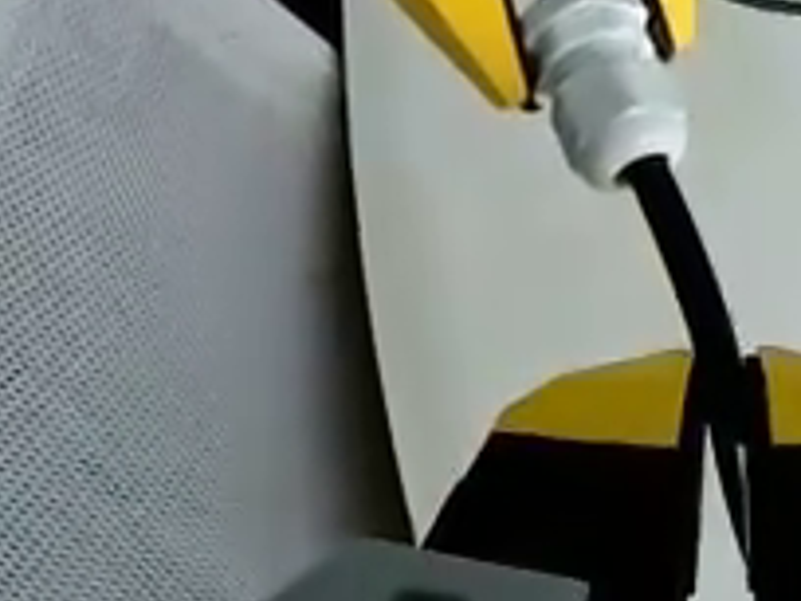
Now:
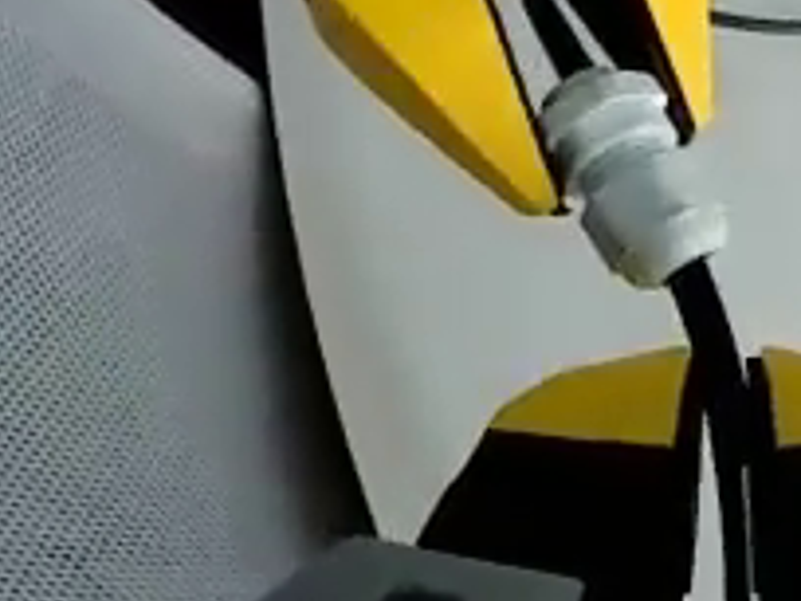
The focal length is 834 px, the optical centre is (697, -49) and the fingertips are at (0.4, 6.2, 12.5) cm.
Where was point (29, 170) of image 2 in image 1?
[99, 115]
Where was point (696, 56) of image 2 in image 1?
out of view
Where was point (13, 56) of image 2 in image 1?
[92, 4]
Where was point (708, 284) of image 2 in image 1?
[674, 194]
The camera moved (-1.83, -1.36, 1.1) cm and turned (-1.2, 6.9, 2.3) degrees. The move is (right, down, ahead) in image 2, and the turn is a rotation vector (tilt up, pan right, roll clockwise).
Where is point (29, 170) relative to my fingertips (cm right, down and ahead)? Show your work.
Match in image 1: (99, 115)
Lens distortion: too large to triangulate
Depth by eye ≈ 20.1 cm
Right of the camera ≈ -21.9 cm
Down from the camera ≈ 7.2 cm
Offset = (right, down, depth) - fingertips = (-21.9, 7.2, 20.1) - (0.4, 6.2, 12.5) = (-22.3, 1.0, 7.6) cm
Would the fingertips close on that exact spot? no
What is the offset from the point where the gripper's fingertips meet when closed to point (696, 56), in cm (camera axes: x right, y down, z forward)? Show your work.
Match in image 1: out of view, so can't triangulate
Depth by eye ≈ 13.5 cm
Right of the camera = (x - centre x) × depth / focal length = (696 - 697) × 13.5 / 834 = 0.0 cm
Down from the camera = (y - centre y) × depth / focal length = (56 - (-49)) × 13.5 / 834 = 1.7 cm
Offset = (right, down, depth) - fingertips = (0.0, 1.7, 13.5) - (0.4, 6.2, 12.5) = (-0.4, -4.5, 1.0) cm
Would the fingertips close on that exact spot? no
